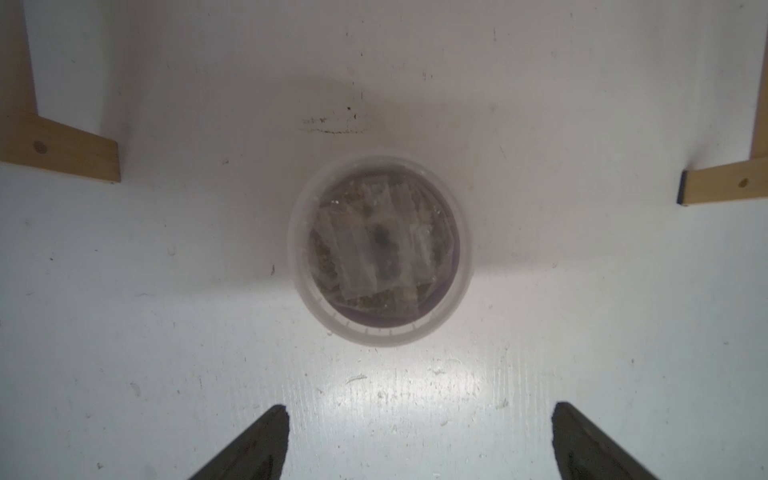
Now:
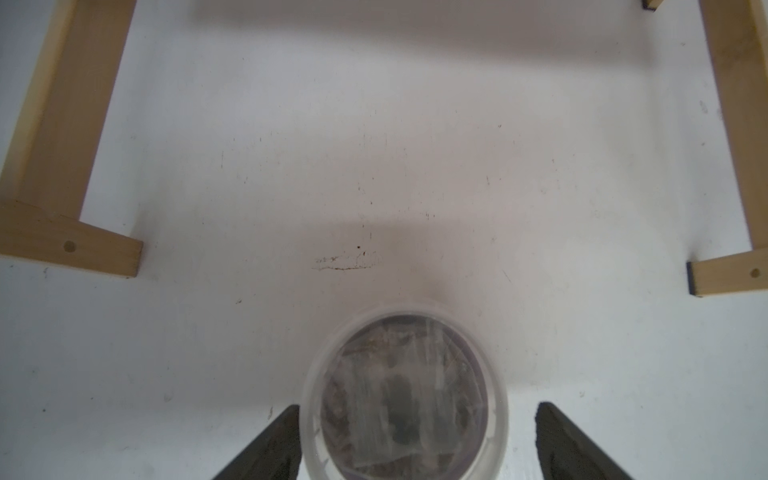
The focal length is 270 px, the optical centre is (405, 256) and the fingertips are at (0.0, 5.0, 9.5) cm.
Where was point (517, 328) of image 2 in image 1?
[505, 205]
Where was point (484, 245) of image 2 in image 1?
[481, 116]
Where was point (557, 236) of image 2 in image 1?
[558, 120]
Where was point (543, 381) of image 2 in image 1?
[522, 254]
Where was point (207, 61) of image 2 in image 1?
out of view
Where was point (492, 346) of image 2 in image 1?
[478, 216]
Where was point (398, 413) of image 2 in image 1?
[379, 255]
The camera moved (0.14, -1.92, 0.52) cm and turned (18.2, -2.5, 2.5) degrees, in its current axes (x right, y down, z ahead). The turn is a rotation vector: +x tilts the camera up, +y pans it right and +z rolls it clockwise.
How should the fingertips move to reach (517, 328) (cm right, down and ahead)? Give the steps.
Same point in image 1: (505, 205)
Lens distortion: small, but non-square pixels can throw off triangulation
Depth by eye ≈ 15.1 cm
Right of the camera ≈ 6.2 cm
Down from the camera ≈ 3.7 cm
Offset = (right, down, depth) - fingertips = (6.2, 3.7, 15.1) - (0.0, 5.0, 9.5) = (6.2, -1.3, 5.6) cm
Between the fingers? no
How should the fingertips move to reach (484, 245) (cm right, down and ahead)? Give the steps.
Same point in image 1: (481, 116)
Lens distortion: small, but non-square pixels can throw off triangulation
Depth by eye ≈ 15.9 cm
Right of the camera = (x - centre x) × depth / focal length = (484 - 405) × 15.9 / 270 = 4.7 cm
Down from the camera = (y - centre y) × depth / focal length = (245 - 256) × 15.9 / 270 = -0.6 cm
Offset = (right, down, depth) - fingertips = (4.7, -0.6, 15.9) - (0.0, 5.0, 9.5) = (4.7, -5.6, 6.4) cm
Between the fingers? no
